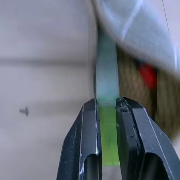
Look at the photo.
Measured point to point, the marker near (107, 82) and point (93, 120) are 3 centimeters apart.
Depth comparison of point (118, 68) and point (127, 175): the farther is point (118, 68).
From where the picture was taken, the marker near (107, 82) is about 10 centimeters away.
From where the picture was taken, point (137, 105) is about 8 centimeters away.
